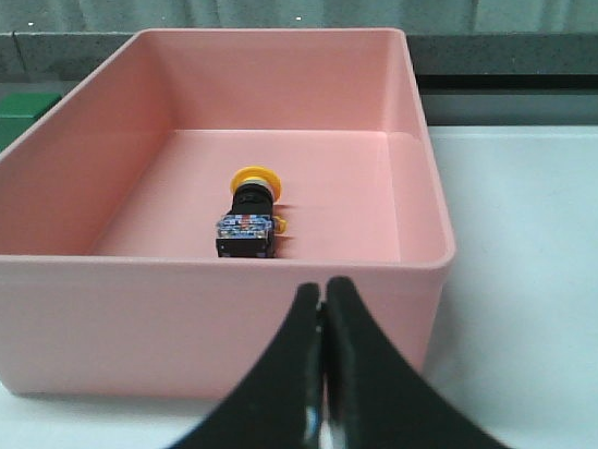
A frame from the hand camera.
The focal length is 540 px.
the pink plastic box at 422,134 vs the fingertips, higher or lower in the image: higher
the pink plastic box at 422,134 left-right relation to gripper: right
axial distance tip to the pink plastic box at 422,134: 20.6 centimeters
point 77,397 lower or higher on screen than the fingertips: lower
